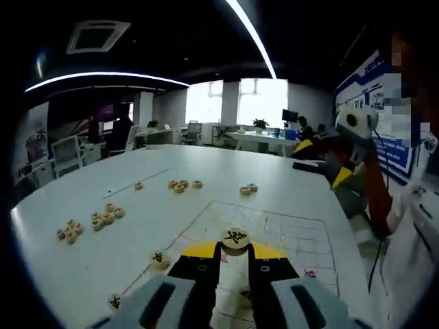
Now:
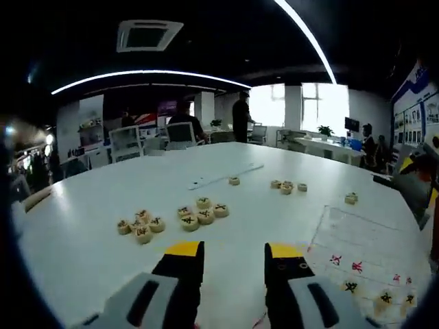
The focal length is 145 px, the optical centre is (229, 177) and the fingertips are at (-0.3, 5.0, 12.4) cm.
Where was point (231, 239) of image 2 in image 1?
[121, 234]
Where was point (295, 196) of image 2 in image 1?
[188, 193]
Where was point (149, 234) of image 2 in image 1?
[74, 236]
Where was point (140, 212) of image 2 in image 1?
[69, 221]
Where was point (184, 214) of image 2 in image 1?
[95, 218]
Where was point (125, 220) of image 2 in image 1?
[61, 229]
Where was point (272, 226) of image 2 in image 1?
[158, 222]
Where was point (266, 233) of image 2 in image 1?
[151, 228]
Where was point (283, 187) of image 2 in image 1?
[176, 187]
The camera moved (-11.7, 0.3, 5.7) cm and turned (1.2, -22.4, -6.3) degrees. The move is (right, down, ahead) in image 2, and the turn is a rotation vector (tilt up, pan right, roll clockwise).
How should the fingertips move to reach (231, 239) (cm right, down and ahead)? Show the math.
Match in image 1: (121, 234)
Lens distortion: too large to triangulate
Estimated depth ≈ 18.6 cm
Right of the camera ≈ 0.3 cm
Down from the camera ≈ 8.5 cm
From the fingertips = (right, down, depth) - fingertips = (0.3, 8.5, 18.6) - (-0.3, 5.0, 12.4) = (0.6, 3.5, 6.2) cm
Between the fingers? no
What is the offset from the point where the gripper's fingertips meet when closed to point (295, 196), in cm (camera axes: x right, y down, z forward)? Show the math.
Match in image 1: (188, 193)
Lens distortion: too large to triangulate
Estimated depth ≈ 29.9 cm
Right of the camera ≈ 14.8 cm
Down from the camera ≈ 4.2 cm
From the fingertips = (right, down, depth) - fingertips = (14.8, 4.2, 29.9) - (-0.3, 5.0, 12.4) = (15.1, -0.8, 17.5) cm
Between the fingers? no
